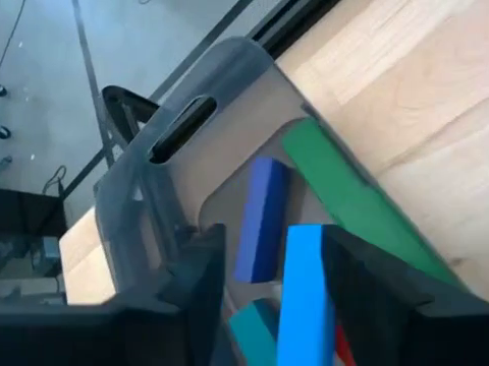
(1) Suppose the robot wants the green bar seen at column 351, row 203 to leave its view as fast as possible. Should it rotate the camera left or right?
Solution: left
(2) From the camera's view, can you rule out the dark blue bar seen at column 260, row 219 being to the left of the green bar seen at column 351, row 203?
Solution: no
